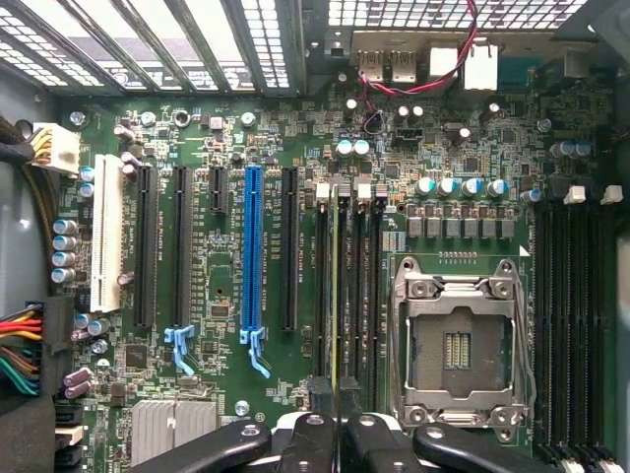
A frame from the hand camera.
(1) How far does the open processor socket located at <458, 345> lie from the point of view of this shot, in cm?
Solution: Approximately 21.9cm
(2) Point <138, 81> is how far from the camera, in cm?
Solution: Approximately 21.2cm
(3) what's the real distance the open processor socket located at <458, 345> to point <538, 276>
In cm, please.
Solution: Approximately 6.1cm
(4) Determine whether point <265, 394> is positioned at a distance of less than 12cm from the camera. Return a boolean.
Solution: False
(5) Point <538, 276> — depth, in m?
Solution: Approximately 0.221m
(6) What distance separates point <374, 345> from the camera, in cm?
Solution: Approximately 22.0cm
